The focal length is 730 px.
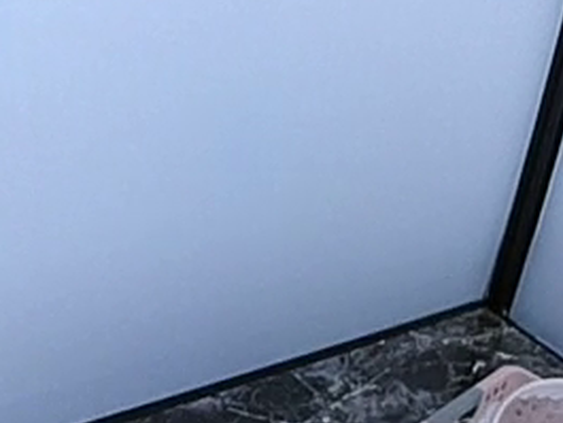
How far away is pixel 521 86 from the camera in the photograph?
85.8 cm

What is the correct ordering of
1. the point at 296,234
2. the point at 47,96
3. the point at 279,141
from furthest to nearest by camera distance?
the point at 296,234, the point at 279,141, the point at 47,96

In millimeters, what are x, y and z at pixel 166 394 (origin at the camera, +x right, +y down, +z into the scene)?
(-122, 186, 735)

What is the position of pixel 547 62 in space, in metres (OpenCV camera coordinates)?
(0.328, -0.194, 0.867)

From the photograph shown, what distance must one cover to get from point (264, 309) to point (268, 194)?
0.131m

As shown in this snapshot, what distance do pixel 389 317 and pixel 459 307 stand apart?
0.127 m

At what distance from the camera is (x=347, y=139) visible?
740 mm

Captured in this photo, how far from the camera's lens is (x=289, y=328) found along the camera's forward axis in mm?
799

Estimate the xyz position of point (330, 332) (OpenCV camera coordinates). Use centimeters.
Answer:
(5.6, 14.0, 83.8)

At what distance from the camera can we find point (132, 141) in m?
0.609

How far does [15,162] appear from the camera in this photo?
1.827 ft

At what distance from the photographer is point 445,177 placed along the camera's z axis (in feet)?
2.776

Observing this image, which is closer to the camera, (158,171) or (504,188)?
(158,171)

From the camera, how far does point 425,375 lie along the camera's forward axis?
0.793 meters

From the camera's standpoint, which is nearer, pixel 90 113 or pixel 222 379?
pixel 90 113

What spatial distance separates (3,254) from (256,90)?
0.262m

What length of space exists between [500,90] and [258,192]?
0.339 metres

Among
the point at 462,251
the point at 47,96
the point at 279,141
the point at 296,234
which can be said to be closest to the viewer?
the point at 47,96

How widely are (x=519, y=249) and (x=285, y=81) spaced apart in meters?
0.462

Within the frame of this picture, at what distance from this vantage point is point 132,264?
654mm

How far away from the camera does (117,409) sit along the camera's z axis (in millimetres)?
708

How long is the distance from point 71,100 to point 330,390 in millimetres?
400

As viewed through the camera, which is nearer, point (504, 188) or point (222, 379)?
point (222, 379)
